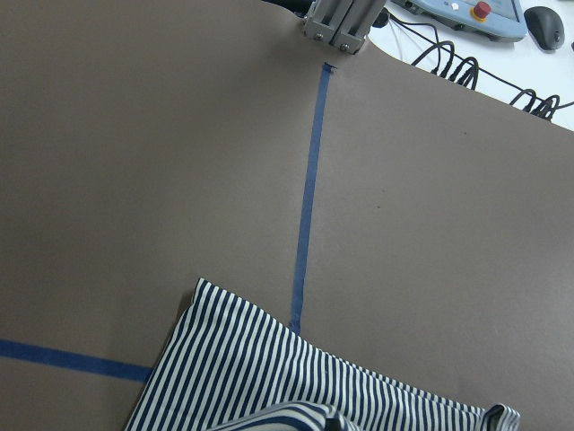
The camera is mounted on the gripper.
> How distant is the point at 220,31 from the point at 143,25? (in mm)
77 mm
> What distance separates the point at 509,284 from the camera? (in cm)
43.2 cm
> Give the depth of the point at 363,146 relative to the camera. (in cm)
44.1 cm
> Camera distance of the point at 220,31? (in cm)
43.7 cm
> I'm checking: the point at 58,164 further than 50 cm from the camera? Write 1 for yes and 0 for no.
0
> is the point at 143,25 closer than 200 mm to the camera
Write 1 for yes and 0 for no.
0
